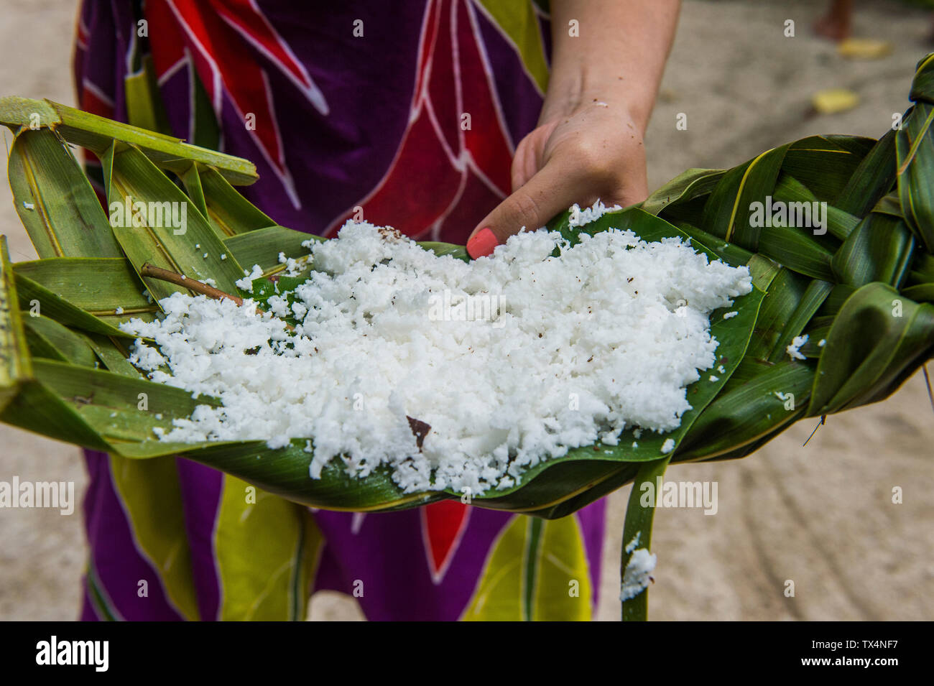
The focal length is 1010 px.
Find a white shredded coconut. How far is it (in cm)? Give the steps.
Location: (447, 353)
Edges: (139, 367), (751, 287)
Apparent span = sqrt((751 - 139)**2 + (367 - 287)**2) = 617 px
Real span ~ 29.0 cm
Depth = focal length * real span / apparent span = 1010 * 29.0 / 617 = 47.5 cm
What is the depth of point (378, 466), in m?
0.449
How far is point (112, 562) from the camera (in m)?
0.644
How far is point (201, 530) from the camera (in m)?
0.623
